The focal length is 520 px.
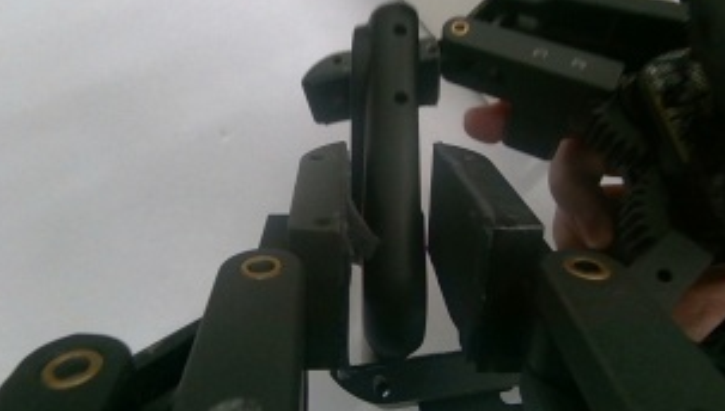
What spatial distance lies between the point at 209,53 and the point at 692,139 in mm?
242

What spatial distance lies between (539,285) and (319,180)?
42 mm

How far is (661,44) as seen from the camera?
150mm

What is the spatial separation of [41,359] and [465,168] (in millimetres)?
72

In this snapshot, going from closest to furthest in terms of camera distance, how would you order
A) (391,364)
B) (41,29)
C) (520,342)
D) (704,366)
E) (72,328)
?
1. (704,366)
2. (520,342)
3. (391,364)
4. (72,328)
5. (41,29)

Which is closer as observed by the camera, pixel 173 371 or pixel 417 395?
pixel 173 371

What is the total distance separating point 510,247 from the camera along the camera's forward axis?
77 mm

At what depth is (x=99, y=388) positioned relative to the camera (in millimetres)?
54

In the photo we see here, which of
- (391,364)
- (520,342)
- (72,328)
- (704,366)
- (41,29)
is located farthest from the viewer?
(41,29)

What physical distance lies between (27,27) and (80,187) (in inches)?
3.56

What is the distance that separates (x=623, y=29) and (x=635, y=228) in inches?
2.46

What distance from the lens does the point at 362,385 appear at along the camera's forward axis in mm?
118

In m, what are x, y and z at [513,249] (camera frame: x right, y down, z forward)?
(0.022, 0.006, 0.078)

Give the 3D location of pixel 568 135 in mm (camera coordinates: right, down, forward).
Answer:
(59, -21, 152)

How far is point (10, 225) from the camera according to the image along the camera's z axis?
22.3cm

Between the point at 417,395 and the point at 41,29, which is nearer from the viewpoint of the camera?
the point at 417,395

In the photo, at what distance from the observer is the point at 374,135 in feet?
0.339

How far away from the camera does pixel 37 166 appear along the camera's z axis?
0.234 meters

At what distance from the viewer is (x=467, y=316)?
0.280 ft

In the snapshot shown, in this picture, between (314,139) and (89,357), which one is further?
(314,139)

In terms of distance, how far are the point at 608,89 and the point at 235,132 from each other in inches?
7.74

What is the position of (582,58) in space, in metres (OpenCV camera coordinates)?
(0.060, -0.040, 0.142)

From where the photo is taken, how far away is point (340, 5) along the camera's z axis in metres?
0.338
